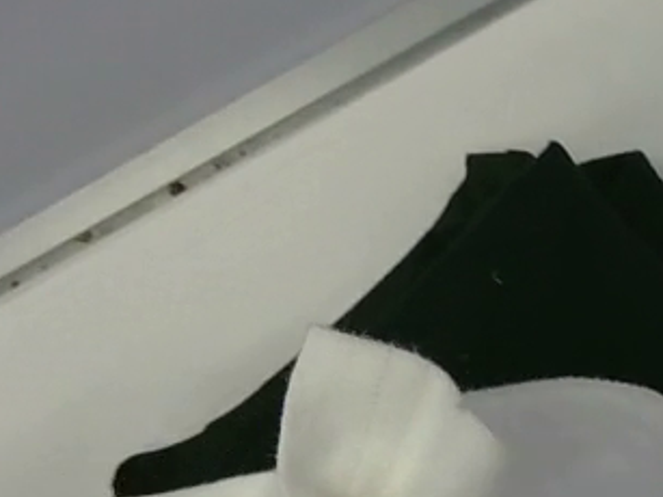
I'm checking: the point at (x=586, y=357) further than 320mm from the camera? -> No.
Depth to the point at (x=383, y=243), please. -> Approx. 317mm.
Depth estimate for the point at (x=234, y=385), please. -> Approx. 321mm.
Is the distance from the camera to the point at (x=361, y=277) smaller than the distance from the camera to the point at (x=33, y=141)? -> Yes.
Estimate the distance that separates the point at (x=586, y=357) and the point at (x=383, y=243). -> Approx. 95mm.
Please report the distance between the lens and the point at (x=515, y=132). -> Approx. 311mm.
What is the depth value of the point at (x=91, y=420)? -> Approx. 337mm.
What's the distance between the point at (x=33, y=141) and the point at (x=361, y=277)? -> Approx. 161mm.
